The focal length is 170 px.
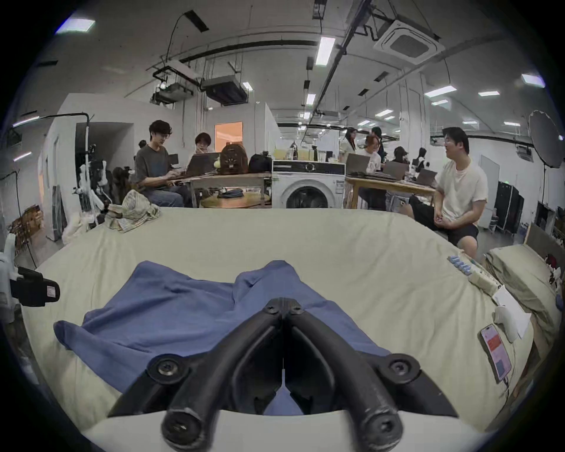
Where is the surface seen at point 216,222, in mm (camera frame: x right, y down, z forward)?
(-301, -15, 725)

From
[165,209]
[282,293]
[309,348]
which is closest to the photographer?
[309,348]

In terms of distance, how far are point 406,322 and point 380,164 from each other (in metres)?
2.300

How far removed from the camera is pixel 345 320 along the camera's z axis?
0.841ft

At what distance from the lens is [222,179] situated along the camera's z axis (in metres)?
1.307

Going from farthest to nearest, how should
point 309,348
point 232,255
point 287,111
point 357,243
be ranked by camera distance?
point 287,111 → point 357,243 → point 232,255 → point 309,348

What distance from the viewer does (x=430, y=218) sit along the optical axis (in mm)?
1014

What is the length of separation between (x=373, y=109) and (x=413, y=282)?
8603 millimetres

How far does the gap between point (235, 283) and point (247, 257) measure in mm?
134

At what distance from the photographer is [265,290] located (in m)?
0.314

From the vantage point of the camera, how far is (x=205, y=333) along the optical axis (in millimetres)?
226

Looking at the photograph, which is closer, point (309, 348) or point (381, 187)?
point (309, 348)

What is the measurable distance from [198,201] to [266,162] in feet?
2.980

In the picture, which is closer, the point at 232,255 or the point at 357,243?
the point at 232,255

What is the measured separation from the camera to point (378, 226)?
691mm

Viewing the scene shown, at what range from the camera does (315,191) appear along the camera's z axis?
131.7cm

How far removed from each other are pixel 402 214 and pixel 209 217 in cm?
114.5

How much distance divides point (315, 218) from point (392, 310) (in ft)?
1.858

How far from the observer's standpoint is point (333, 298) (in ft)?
1.053

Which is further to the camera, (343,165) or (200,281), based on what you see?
(343,165)

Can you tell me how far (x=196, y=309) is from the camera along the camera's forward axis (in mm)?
269

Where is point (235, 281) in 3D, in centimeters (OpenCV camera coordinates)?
(-10.3, 12.0, 34.2)

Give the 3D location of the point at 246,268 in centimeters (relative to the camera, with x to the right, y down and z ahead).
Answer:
(-9.2, 10.9, 41.7)
